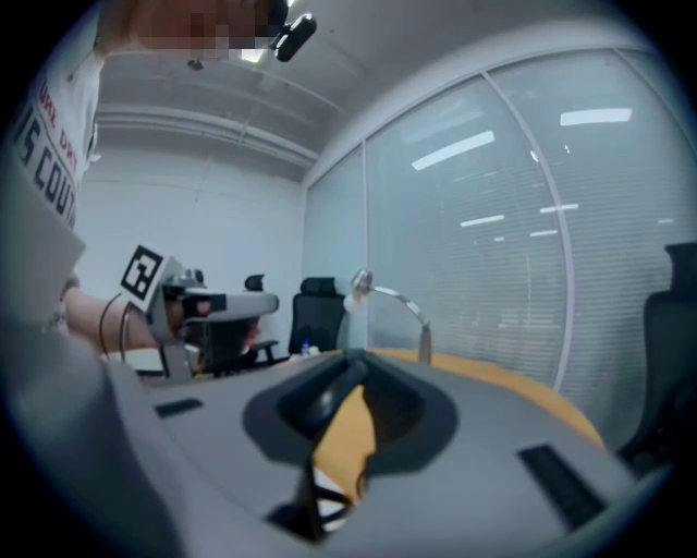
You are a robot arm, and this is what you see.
> What distance is the spot at (332, 229) from the camera at? (Unit: meters)
1.51 m
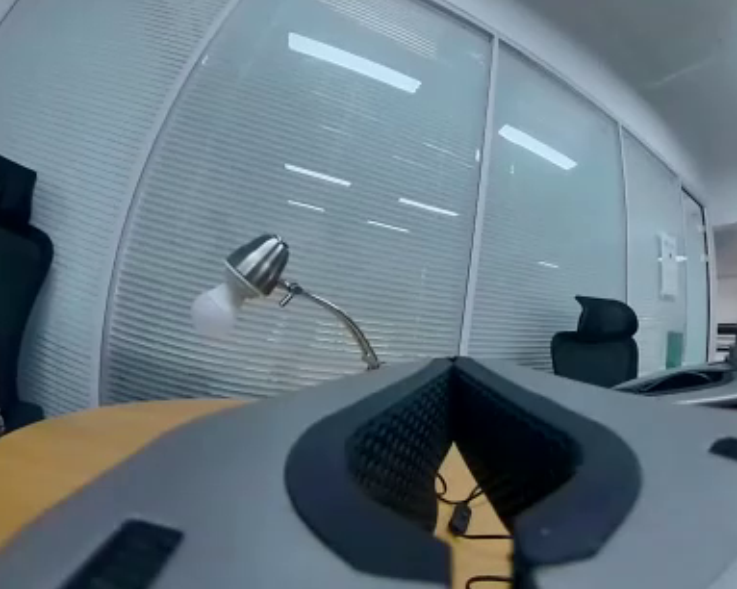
> What distance is the spot at (181, 239) from the camera at? (Unit: meters)
0.76 m
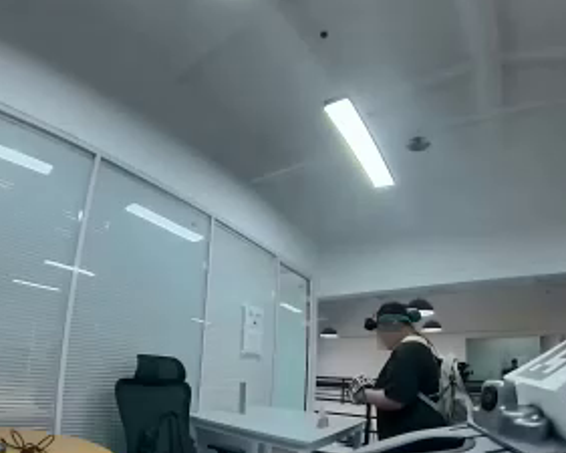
> What distance is the spot at (232, 176) from the camera at? (Unit: meters)
3.07 m
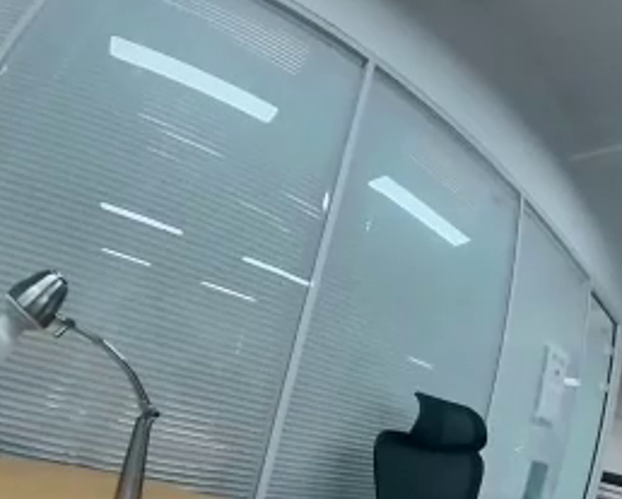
> What distance is the spot at (32, 374) from the camera at? (Unit: meters)
0.70 m
